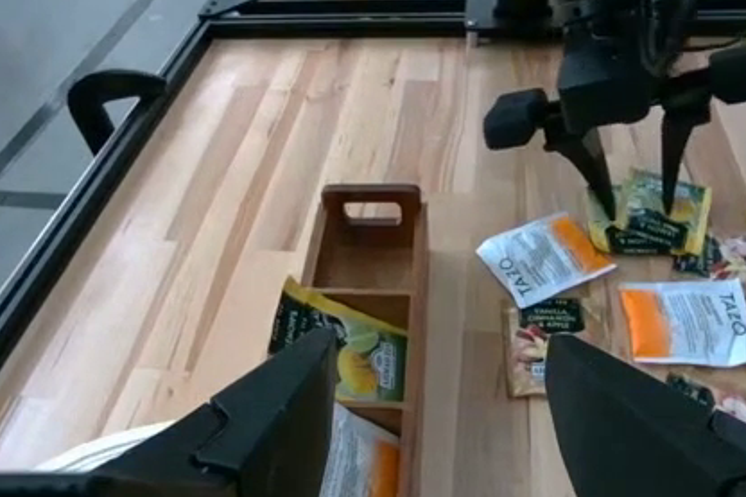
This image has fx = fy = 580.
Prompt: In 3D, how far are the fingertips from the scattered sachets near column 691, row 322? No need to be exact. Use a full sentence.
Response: The scattered sachets near column 691, row 322 lie roughly 33 cm from the fingertips.

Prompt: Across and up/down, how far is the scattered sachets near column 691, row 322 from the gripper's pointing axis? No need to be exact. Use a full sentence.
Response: The in-plane displacement from the gripper axis to the scattered sachets near column 691, row 322 amounts to 18 cm to the right and 11 cm down.

